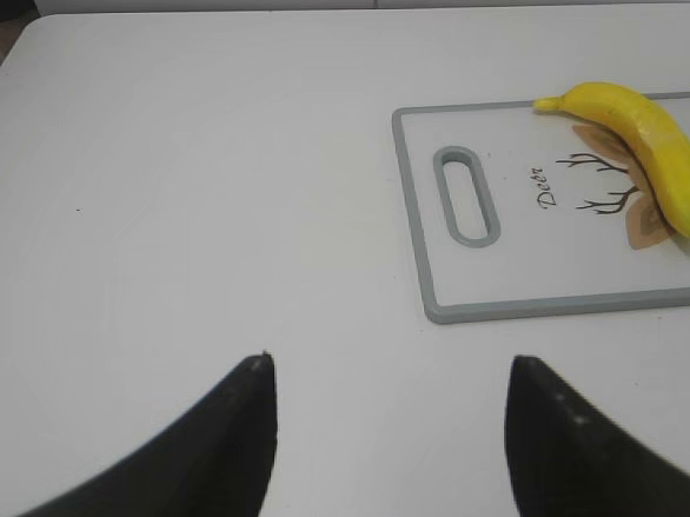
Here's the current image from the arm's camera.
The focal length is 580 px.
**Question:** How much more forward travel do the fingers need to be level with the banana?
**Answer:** The forward distance from the fingertips along the approach axis to the banana is 353 millimeters.

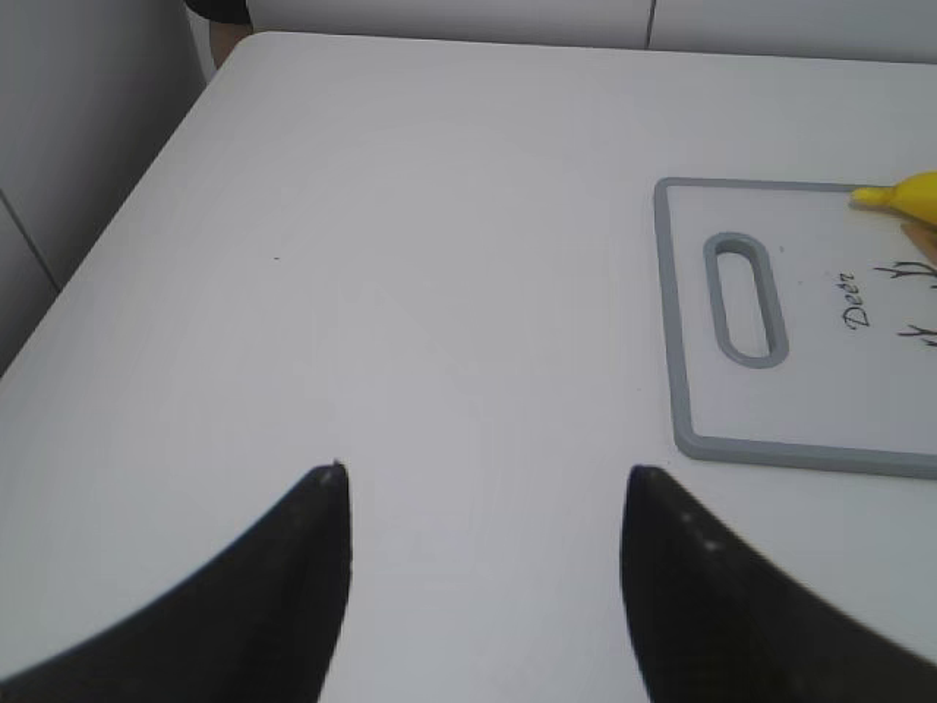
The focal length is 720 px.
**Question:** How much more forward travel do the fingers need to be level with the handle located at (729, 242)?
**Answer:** The forward distance from the fingertips along the approach axis to the handle is 370 millimeters.

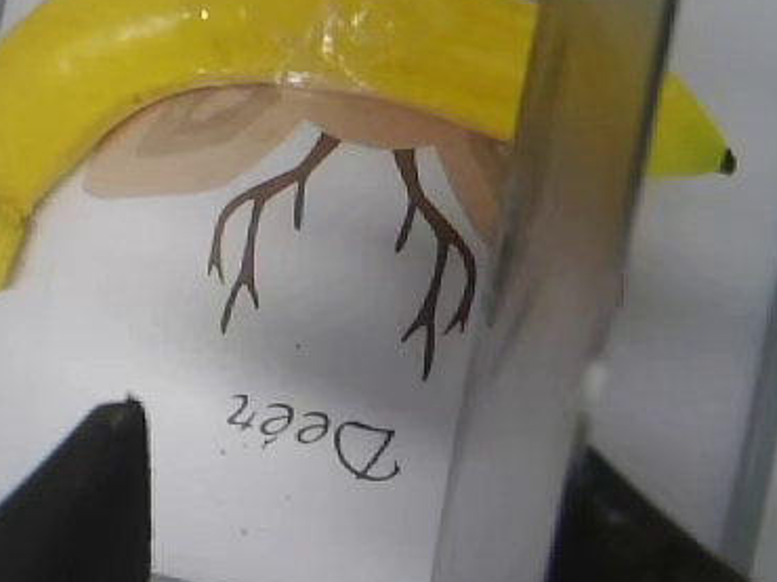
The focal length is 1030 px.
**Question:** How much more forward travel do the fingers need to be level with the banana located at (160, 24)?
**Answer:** The forward distance from the fingertips along the approach axis to the banana is 133 millimeters.

